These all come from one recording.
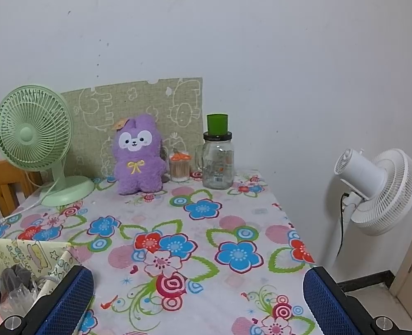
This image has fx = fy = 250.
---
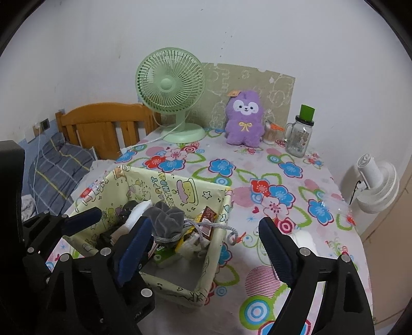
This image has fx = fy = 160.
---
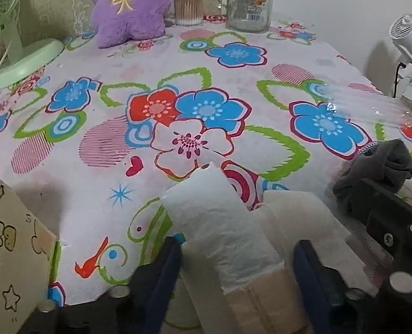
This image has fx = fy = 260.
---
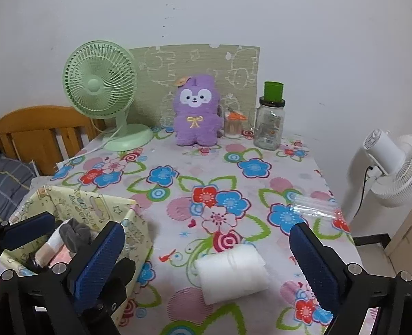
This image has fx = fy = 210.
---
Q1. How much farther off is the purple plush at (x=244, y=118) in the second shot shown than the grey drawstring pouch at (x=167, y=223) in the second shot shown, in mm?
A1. approximately 322 millimetres

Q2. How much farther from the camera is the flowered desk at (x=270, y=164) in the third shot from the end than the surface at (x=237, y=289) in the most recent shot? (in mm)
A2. 217 millimetres

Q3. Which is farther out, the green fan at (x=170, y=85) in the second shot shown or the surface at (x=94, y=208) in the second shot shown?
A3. the green fan at (x=170, y=85) in the second shot shown

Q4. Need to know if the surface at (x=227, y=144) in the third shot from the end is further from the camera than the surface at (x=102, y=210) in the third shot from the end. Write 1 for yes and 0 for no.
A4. 1

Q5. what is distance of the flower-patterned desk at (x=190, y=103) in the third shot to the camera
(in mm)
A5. approximately 243 millimetres

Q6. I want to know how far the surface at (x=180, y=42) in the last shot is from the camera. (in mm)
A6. approximately 568 millimetres

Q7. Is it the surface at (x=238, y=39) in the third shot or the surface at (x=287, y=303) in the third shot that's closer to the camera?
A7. the surface at (x=287, y=303) in the third shot

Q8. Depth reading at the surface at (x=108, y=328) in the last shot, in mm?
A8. approximately 67 millimetres

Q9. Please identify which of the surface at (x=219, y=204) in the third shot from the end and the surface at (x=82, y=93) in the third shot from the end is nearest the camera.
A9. the surface at (x=219, y=204) in the third shot from the end

